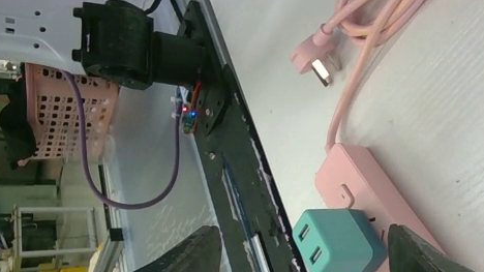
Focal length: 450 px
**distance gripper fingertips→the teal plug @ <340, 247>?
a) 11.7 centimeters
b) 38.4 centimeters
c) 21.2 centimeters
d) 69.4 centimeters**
a) 11.7 centimeters

